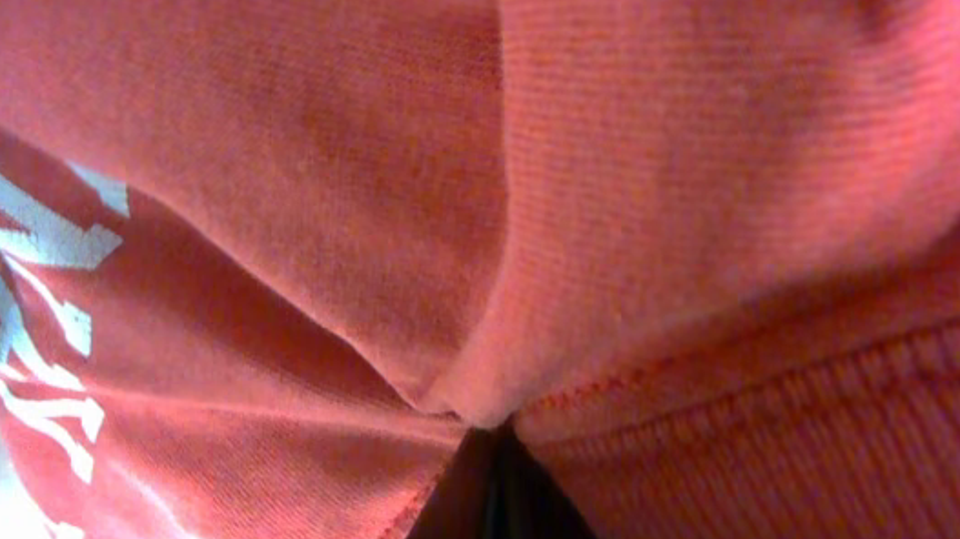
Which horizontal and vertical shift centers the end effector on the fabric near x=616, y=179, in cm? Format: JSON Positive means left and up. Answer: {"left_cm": -1.5, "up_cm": 4.7}
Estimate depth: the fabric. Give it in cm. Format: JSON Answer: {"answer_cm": 7.4}
